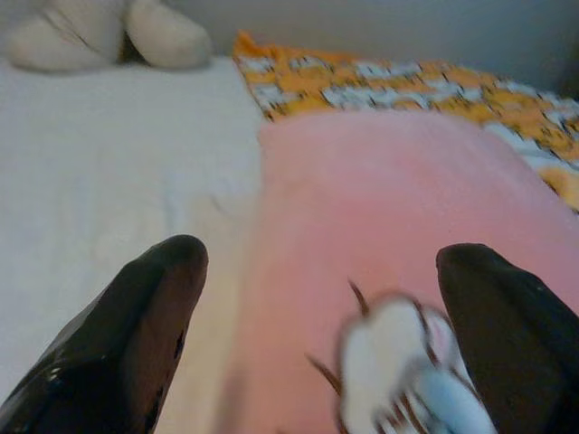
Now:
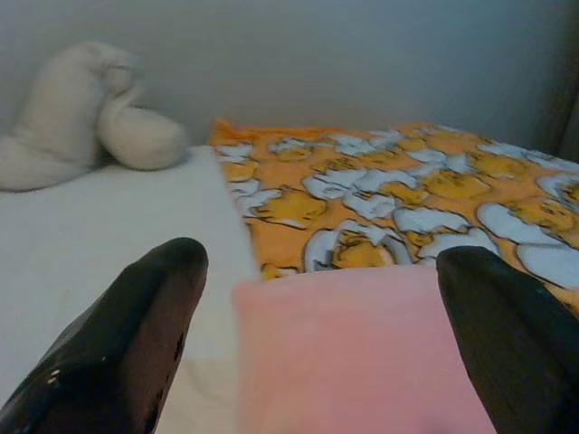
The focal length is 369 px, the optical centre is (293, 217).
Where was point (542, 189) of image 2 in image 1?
[547, 119]
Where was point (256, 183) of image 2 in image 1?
[276, 88]
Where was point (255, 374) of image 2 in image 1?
[280, 161]
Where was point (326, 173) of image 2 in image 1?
[343, 88]
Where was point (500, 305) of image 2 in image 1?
on the gripper
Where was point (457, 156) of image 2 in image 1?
[472, 89]
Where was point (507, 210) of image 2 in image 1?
[510, 130]
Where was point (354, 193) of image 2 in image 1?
[369, 105]
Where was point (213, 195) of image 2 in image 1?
[234, 93]
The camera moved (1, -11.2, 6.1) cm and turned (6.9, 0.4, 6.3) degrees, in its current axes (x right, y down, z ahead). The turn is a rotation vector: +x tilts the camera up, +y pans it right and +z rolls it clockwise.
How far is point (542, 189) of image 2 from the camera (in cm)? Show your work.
Same point in image 1: (547, 119)
Lens distortion: small
Without the rotation = (547, 119) rotated by (-6.9, -0.4, -6.3) degrees = (527, 140)
Shift in y = 140 − 189 = -49 px
Pixels from centre = 140 − 217 = -77 px
Depth = (focal length × move down − pixels from centre × move ahead) / shift = (369 × (-11.2) − (-77) × 6.1) / (-49) = (-4132.8 − (-469.7)) / (-49) = -3663.1 / (-49) = 74.8 cm
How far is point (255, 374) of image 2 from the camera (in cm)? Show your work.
Same point in image 1: (280, 161)
Lens distortion: small
Without the rotation = (280, 161) rotated by (-6.9, -0.4, -6.3) degrees = (274, 208)
Shift in y = 208 − 374 = -166 px
Pixels from centre = 208 − 217 = -9 px
Depth = (focal length × move down − pixels from centre × move ahead) / shift = (369 × (-11.2) − (-9) × 6.1) / (-166) = (-4132.8 − (-54.9)) / (-166) = -4077.9 / (-166) = 24.6 cm
